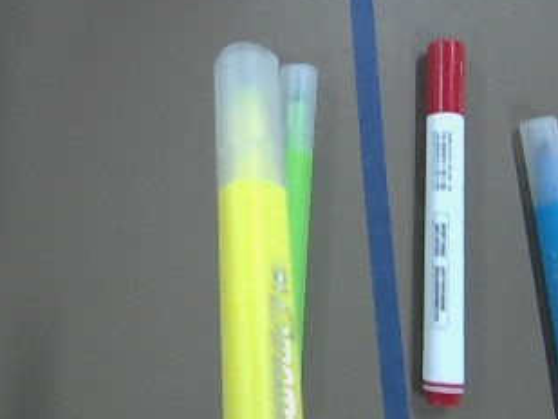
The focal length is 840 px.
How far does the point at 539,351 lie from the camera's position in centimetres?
35.6

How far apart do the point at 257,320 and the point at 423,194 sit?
0.645ft

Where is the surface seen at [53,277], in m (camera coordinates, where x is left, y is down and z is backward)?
(0.089, 0.027, -0.326)

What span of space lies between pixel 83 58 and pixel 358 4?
11.9cm

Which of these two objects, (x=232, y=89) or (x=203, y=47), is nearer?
(x=232, y=89)

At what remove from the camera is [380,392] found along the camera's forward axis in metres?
0.343

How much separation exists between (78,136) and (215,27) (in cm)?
7.3

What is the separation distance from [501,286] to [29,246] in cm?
19.3

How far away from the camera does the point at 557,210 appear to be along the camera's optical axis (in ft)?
1.155

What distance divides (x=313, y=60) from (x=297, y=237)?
7.7cm

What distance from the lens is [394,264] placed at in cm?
35.0

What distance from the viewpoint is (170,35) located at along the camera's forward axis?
1.128 ft

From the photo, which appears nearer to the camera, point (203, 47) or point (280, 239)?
point (280, 239)

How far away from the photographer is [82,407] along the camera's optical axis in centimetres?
32.2

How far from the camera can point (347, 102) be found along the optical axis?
0.354 meters

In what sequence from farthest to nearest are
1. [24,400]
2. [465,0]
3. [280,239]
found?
1. [465,0]
2. [24,400]
3. [280,239]

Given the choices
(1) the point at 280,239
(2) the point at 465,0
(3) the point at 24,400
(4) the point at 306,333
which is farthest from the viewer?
(2) the point at 465,0

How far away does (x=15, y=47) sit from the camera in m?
0.332

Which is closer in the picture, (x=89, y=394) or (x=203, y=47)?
(x=89, y=394)

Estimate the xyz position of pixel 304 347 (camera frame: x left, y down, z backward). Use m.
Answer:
(-0.010, 0.055, -0.340)

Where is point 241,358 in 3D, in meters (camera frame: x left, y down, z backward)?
(0.008, 0.030, -0.169)

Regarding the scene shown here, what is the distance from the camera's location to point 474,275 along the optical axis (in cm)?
35.5

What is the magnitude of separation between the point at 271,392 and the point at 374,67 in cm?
21.8
